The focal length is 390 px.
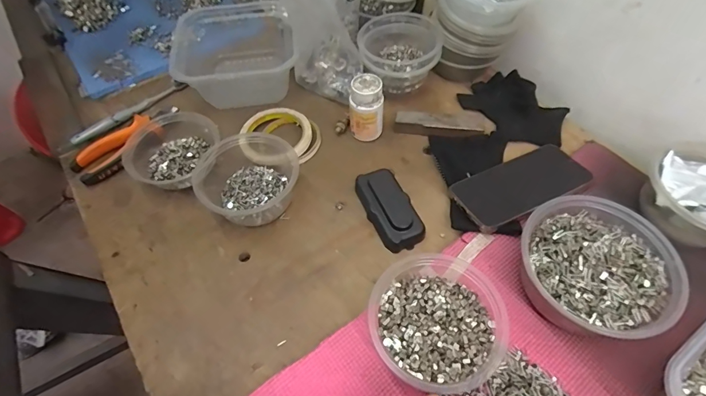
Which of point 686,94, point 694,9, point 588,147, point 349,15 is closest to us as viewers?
point 694,9

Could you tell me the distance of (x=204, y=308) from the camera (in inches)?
16.09

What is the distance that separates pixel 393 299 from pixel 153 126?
1.245 feet

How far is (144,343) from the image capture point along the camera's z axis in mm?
391

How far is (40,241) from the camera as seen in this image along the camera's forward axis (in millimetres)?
1257

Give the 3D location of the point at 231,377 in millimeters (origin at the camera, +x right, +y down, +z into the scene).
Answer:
(-117, 173, 375)

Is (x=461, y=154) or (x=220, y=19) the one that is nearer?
(x=461, y=154)

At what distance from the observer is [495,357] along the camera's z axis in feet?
1.03

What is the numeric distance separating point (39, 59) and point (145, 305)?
0.51 meters

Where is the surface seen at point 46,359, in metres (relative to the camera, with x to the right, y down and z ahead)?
(-0.825, 0.436, 1.053)

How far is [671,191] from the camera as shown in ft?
1.34

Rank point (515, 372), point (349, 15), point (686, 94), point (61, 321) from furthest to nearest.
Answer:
point (61, 321), point (349, 15), point (686, 94), point (515, 372)

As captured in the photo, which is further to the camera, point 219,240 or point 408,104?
point 408,104

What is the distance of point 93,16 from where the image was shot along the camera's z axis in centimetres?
67.9

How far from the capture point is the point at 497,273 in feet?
1.35

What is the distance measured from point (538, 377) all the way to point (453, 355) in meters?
0.09

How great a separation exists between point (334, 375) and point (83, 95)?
0.56m

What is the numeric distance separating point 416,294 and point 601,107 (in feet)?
1.29

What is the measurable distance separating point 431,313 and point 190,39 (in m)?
0.52

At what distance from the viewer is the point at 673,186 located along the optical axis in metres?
0.41

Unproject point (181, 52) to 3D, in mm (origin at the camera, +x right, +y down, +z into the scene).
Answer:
(-248, -211, 567)

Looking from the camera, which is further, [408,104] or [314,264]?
[408,104]

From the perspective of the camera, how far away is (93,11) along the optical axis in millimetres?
679
